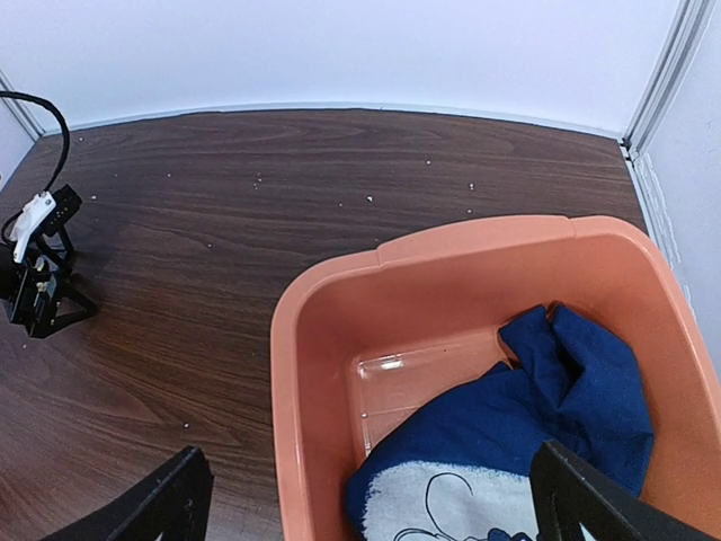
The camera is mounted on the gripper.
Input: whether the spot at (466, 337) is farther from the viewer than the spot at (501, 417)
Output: Yes
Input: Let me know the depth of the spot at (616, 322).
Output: 26.2 centimeters
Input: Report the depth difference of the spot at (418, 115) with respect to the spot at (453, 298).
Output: 20.3 centimeters
